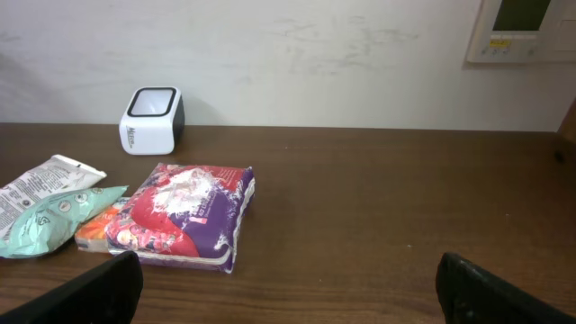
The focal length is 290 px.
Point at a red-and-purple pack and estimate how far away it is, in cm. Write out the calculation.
Pixel: (176, 221)
Endpoints: (124, 207), (241, 220)
Span in pixels = √((241 − 124)² + (220 − 207)²) = 118 px
Real span ≈ 12.0 cm
Distance from the camera = focal length × real span ÷ span in pixels = 290 × 12.0 ÷ 118 = 29.5 cm
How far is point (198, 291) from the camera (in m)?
0.278
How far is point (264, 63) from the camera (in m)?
0.560
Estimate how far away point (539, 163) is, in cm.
49.8
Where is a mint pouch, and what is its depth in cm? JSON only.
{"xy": [49, 221], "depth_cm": 29.0}
